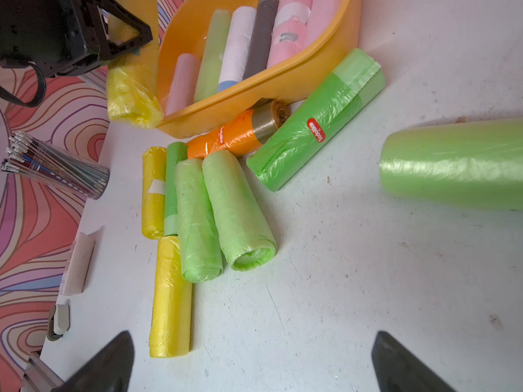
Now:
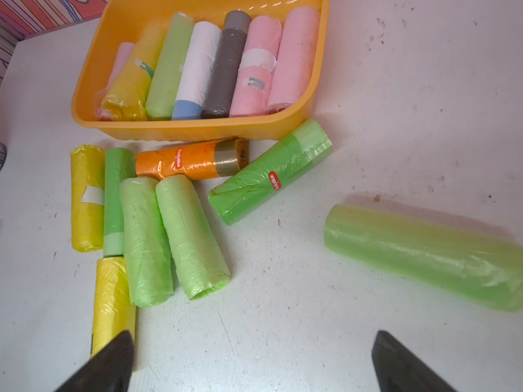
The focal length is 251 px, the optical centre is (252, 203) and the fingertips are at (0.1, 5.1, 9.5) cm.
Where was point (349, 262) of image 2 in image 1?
[425, 210]
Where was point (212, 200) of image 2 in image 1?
[250, 162]
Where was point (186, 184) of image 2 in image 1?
[228, 157]
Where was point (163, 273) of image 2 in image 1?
[210, 246]
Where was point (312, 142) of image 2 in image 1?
[355, 72]
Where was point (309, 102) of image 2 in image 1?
[346, 28]
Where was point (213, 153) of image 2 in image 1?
[251, 119]
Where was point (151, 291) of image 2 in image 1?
[198, 262]
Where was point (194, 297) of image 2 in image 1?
[236, 264]
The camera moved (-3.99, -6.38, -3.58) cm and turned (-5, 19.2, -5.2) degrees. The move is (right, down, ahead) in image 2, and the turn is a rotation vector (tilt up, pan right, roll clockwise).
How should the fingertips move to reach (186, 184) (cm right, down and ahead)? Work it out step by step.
In image 1: (228, 157)
Lens distortion: small
Corrected for the turn = (228, 157) rotated by (5, -19.2, 5.2) degrees = (141, 122)
Parallax in y = 122 − 184 = -62 px
Pixels from centre = 122 − 203 = -81 px
Depth = (focal length × move down − pixels from centre × move ahead) ÷ parallax = (251 × (-6.38) − (-81) × (-3.58)) ÷ (-62) = (-1601.38 − 289.98) ÷ (-62) = -1891.36 ÷ (-62) = 30.5 cm
Right of the camera ≈ -8.1 cm
Down from the camera ≈ -2.1 cm
Offset = (right, down, depth) − fingertips = (-8.1, -2.1, 30.5) − (0.1, 5.1, 9.5) = (-8.2, -7.2, 21.0) cm
Between the fingers? no
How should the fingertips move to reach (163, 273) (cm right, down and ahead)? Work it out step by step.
In image 1: (210, 246)
Lens distortion: small
Corrected for the turn = (210, 246) rotated by (5, -19.2, 5.2) degrees = (112, 219)
Parallax in y = 219 − 273 = -54 px
Pixels from centre = 219 − 203 = 16 px
Depth = (focal length × move down − pixels from centre × move ahead) ÷ parallax = (251 × (-6.38) − 16 × (-3.58)) ÷ (-54) = (-1601.38 − (-57.28)) ÷ (-54) = -1544.1 ÷ (-54) = 28.6 cm
Right of the camera ≈ -10.1 cm
Down from the camera ≈ 7.5 cm
Offset = (right, down, depth) − fingertips = (-10.1, 7.5, 28.6) − (0.1, 5.1, 9.5) = (-10.2, 2.4, 19.1) cm
Between the fingers? no
